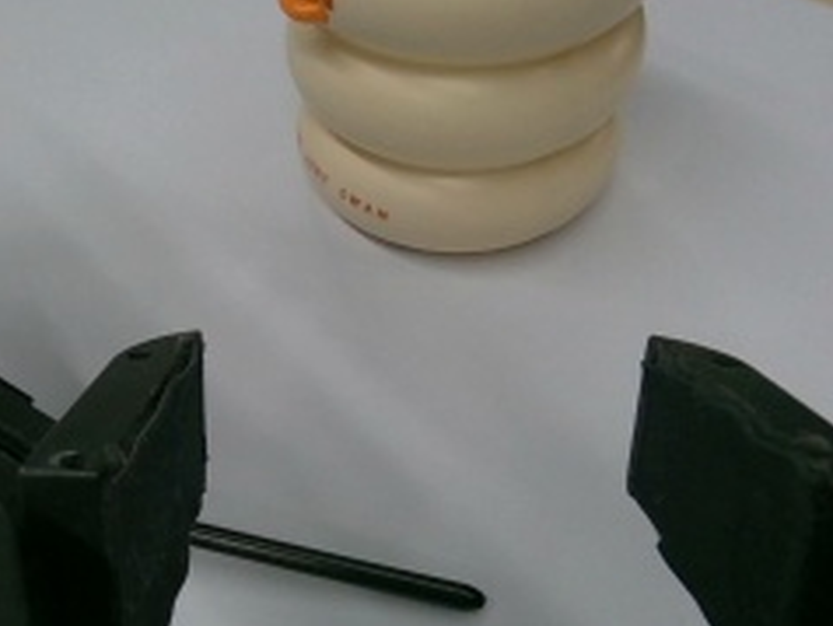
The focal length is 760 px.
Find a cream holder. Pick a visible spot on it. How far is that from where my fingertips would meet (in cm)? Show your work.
Where the fingertips would meet: at (405, 373), depth ~ 11.2 cm
Cream holder: at (467, 29), depth ~ 17.3 cm
Forward = object depth - fingertip depth = 17.3 - 11.2 = 6.1 cm
Right of the fingertips ~ 1.9 cm
Down from the fingertips ~ -7.5 cm
Distance = sqrt(forward**2 + right**2 + down**2) = sqrt(6.1**2 + 1.9**2 + (-7.5)**2) = 9.9 cm
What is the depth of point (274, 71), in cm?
30.5
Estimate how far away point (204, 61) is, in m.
0.314
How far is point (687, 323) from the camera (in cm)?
21.4
